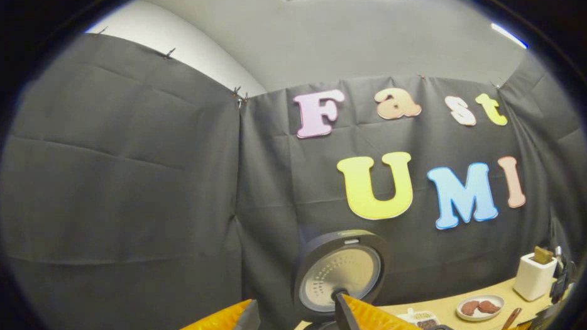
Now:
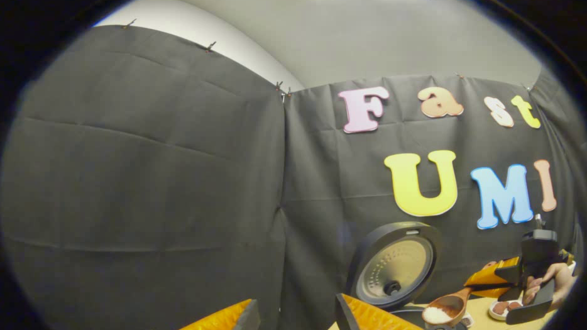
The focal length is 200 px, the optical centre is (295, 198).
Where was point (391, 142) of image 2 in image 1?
[344, 146]
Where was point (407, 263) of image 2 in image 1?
[353, 270]
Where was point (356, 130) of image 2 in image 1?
[309, 135]
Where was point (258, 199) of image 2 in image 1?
[211, 208]
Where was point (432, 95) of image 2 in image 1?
[389, 96]
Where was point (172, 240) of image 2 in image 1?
[129, 252]
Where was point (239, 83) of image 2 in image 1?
[195, 90]
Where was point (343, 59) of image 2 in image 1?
[306, 63]
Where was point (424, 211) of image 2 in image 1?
[378, 214]
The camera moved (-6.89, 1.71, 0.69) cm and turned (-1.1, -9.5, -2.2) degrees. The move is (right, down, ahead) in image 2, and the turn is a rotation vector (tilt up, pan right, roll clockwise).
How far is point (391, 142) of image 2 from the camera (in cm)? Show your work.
In image 1: (344, 146)
Lens distortion: too large to triangulate
Depth ≈ 88.4 cm
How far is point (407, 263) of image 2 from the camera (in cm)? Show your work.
In image 1: (353, 270)
Lens distortion: too large to triangulate
Depth ≈ 39.9 cm
